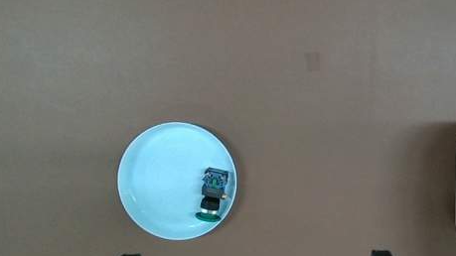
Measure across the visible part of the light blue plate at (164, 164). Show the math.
Actual span ≈ 18.3 cm
Opposite edges: (176, 122), (176, 239)
Span in the image = 239 − 122 = 117 px
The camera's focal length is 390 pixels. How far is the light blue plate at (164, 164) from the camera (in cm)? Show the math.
Distance from the camera = focal length × actual span ÷ span in the image = 390 × 18.3 ÷ 117 = 61.0 cm
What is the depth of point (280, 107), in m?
0.606
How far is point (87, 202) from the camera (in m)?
0.613
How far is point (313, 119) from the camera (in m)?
0.607
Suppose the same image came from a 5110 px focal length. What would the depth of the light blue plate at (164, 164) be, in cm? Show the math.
Distance from the camera = focal length × actual span ÷ span in the image = 5110 × 18.3 ÷ 117 = 799.3 cm
